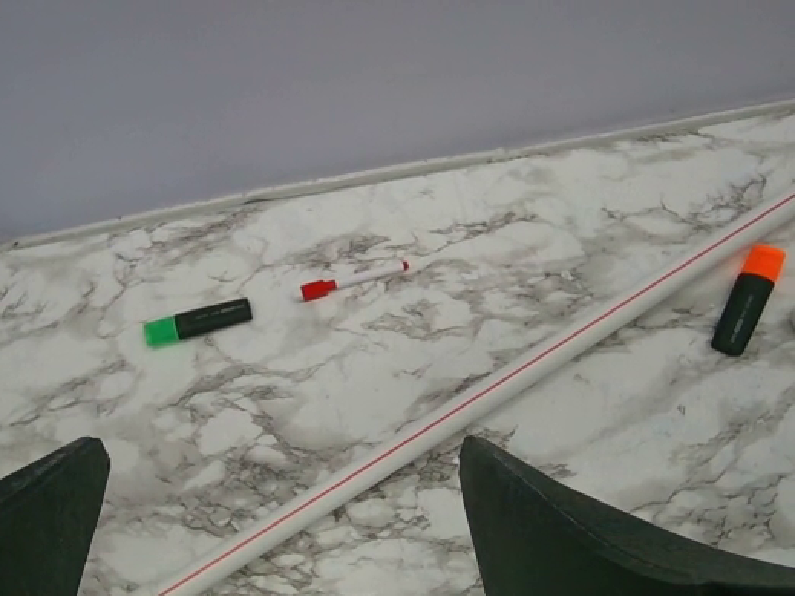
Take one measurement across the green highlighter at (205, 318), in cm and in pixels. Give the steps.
Actual span ≈ 10.4 cm
Edges: (144, 337), (248, 306)
Apparent span = √((248 − 144)² + (337 − 306)²) = 109 px
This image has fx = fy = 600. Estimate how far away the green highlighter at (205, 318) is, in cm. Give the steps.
Depth = focal length × actual span ÷ apparent span = 600 × 10.4 ÷ 109 = 57.2 cm
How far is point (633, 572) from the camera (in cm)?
7.1
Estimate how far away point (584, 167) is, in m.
0.590
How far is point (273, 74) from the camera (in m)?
0.526
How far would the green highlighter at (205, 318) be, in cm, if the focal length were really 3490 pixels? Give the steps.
Depth = focal length × actual span ÷ apparent span = 3490 × 10.4 ÷ 109 = 333.0 cm
